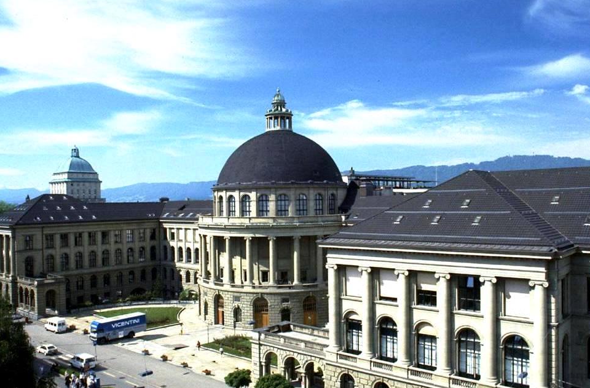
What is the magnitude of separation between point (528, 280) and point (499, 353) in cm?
601

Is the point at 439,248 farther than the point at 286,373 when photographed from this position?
No

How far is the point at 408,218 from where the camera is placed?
157ft

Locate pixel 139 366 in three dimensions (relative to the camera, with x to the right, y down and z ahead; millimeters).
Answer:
(-18238, 20303, 63136)

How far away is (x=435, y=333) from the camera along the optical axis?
43.7 metres

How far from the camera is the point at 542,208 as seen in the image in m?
46.4

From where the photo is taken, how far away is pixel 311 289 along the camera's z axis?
261 ft

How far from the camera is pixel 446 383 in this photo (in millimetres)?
41777

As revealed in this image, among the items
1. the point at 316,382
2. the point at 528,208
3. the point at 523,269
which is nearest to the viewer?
the point at 523,269

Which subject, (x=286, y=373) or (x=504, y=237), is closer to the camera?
(x=504, y=237)

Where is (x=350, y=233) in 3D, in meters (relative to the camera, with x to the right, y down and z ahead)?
(5.00, 3.64, 49.44)

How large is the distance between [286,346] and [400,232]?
16.7m

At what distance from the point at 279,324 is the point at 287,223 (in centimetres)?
2247

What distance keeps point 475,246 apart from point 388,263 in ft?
25.3

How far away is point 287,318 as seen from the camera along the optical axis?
79.1 metres

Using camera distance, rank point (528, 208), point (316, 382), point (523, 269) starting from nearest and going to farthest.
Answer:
point (523, 269) < point (528, 208) < point (316, 382)

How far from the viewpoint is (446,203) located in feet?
155

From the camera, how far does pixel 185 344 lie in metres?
72.6

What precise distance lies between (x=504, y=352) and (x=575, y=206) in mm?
13777

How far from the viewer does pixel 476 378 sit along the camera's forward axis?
41.5 metres

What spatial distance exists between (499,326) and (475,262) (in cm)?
497

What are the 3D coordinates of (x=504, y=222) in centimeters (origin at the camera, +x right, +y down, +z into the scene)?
(1602, 221, 4172)
